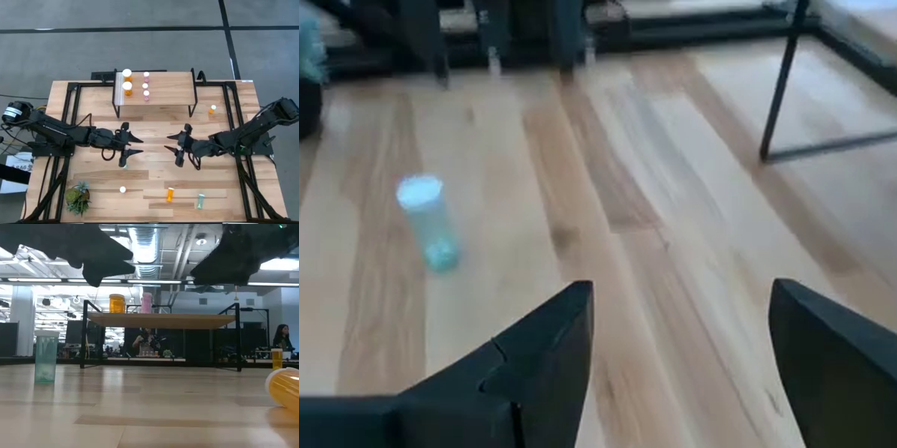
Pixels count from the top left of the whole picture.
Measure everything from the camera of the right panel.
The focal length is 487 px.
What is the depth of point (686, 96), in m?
0.52
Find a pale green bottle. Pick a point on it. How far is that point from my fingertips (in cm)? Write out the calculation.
Where the fingertips would meet: pixel (686, 300), depth ~ 10.9 cm
Pale green bottle: pixel (425, 227), depth ~ 29.7 cm
Forward = object depth - fingertip depth = 29.7 - 10.9 = 18.8 cm
Right of the fingertips ~ -14.2 cm
Down from the fingertips ~ -1.3 cm
Total distance = sqrt(forward**2 + right**2 + down**2) = sqrt(18.8**2 + (-14.2)**2 + (-1.3)**2) = 23.6 cm
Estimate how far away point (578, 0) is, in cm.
17.5
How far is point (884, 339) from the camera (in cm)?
7.5
